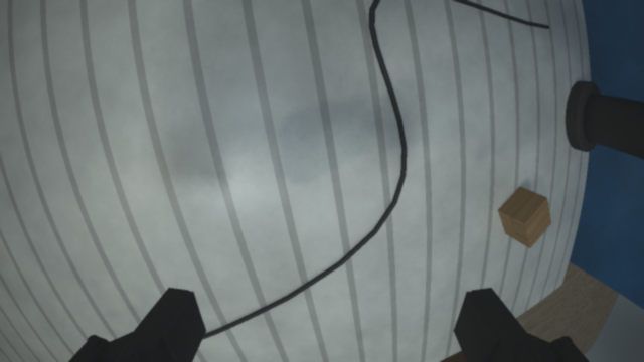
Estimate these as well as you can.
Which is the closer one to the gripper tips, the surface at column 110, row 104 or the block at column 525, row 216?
the surface at column 110, row 104

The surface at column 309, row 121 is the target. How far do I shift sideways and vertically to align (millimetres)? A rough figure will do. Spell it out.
left by fourteen millimetres, then up by fifty-five millimetres

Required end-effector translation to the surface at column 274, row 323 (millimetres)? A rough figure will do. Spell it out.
left by forty-seven millimetres, then down by one hundred fifteen millimetres, then forward by one hundred six millimetres

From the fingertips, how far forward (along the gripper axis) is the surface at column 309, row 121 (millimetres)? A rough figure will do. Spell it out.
one hundred twenty-one millimetres

